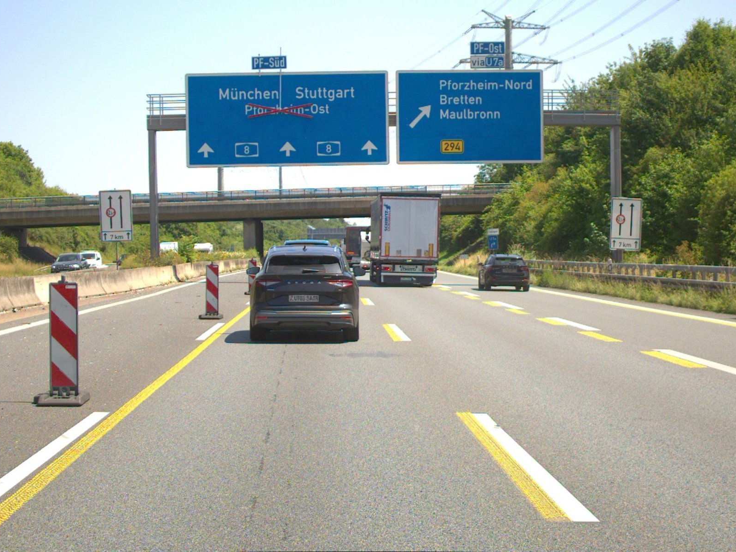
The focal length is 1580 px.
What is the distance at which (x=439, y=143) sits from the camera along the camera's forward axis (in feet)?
238

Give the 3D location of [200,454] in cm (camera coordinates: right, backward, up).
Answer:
(-124, -1169, -132)

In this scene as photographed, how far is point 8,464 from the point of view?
36.3 ft

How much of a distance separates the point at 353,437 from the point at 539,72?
61.1 metres

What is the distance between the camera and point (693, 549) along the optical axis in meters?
8.10

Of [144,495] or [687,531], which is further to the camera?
[144,495]

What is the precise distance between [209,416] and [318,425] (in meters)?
1.19

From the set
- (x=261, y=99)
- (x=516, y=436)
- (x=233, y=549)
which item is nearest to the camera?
(x=233, y=549)

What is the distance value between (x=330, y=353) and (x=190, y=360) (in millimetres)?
2409

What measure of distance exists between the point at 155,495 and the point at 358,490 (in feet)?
4.23

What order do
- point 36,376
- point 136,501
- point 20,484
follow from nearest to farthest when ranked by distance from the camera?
point 136,501
point 20,484
point 36,376

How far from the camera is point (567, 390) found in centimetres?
1766

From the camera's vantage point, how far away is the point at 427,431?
43.8 feet

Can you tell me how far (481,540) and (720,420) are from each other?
6.73 m

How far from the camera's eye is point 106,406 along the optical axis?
15358 mm

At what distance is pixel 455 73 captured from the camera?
72.4 metres

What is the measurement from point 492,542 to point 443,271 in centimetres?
5882

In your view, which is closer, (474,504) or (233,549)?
(233,549)

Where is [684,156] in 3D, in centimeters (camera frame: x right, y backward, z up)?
(1392, -6949, 522)

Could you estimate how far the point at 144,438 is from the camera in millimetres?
12706

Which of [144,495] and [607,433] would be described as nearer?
[144,495]

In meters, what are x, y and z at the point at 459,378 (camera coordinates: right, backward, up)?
(1.10, -18.86, -1.22)

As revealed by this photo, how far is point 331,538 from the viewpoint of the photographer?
27.7 ft
